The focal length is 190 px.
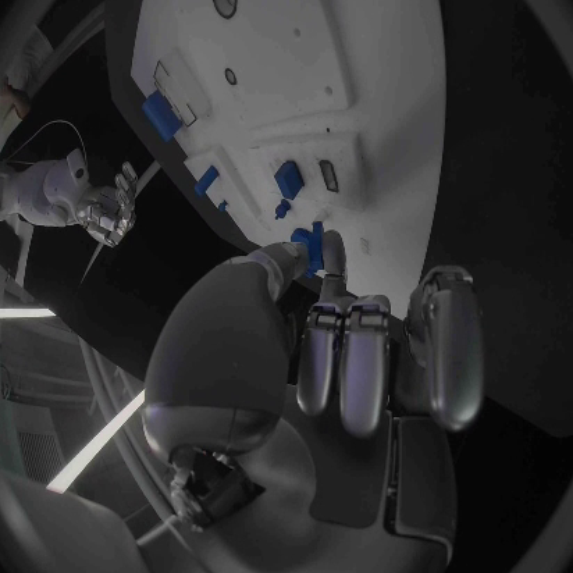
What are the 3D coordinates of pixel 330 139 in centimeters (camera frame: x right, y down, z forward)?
(2.9, -7.8, 10.8)

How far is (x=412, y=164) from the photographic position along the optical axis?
0.089 meters

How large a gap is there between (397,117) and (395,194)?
4.7 cm

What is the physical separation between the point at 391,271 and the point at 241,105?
193 millimetres

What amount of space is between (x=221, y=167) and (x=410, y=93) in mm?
230

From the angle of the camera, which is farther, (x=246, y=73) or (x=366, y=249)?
(x=366, y=249)

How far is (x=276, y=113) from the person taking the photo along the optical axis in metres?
0.115

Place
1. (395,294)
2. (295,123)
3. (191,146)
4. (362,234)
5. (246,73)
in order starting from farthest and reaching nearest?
(191,146)
(395,294)
(362,234)
(295,123)
(246,73)

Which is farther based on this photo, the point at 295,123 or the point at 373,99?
the point at 295,123

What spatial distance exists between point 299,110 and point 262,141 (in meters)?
0.068

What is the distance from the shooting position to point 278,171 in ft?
0.485

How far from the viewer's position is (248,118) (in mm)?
136

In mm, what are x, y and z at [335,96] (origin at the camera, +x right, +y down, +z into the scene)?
(26, -83, 81)

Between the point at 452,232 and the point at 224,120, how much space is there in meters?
0.230

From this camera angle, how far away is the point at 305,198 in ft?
0.575

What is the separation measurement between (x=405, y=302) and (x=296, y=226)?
0.533 feet

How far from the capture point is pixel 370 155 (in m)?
0.105

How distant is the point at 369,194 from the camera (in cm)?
13.0

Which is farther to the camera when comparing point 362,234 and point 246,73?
point 362,234

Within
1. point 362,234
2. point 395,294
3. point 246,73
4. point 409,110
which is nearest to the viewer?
point 409,110

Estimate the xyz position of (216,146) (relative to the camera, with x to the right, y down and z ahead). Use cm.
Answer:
(-9.5, -14.8, 21.5)

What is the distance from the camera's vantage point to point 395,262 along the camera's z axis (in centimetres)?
16.5

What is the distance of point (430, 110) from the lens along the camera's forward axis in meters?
0.060
